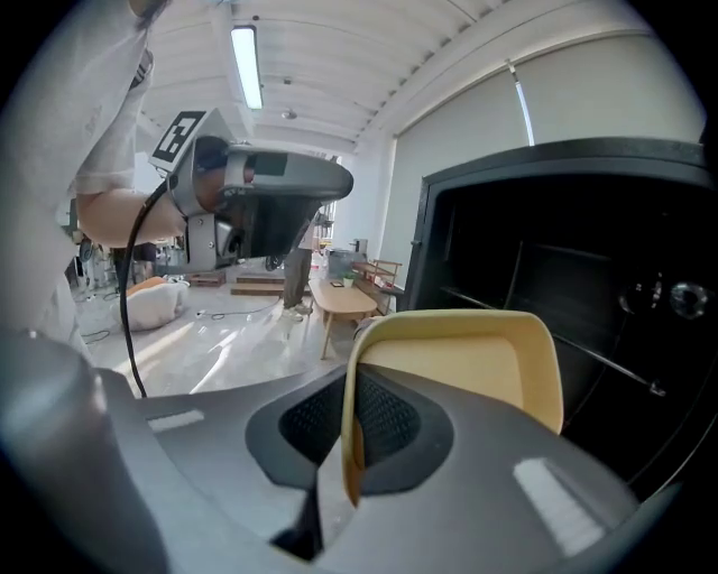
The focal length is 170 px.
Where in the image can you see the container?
(471, 359)

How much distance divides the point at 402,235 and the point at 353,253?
0.633m

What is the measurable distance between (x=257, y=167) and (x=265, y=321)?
5.810 feet

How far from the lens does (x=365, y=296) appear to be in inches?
57.34

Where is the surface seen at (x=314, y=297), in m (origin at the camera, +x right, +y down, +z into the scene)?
(-0.334, 0.124, 1.327)

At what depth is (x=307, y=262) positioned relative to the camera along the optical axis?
1.762 meters

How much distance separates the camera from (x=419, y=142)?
4.943ft

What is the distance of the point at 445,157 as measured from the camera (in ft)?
3.999

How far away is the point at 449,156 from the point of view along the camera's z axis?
1.186m

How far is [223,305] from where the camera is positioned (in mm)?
1695

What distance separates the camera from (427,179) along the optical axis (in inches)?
8.94

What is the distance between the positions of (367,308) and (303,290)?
3.034ft

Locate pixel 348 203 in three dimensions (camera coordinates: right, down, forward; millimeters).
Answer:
(-158, -1480, 3032)

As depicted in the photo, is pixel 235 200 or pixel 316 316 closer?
pixel 235 200

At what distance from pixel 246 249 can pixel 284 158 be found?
3.43 inches

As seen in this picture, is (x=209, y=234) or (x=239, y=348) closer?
(x=209, y=234)

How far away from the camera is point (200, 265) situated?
0.107 metres

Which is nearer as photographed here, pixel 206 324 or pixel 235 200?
pixel 235 200
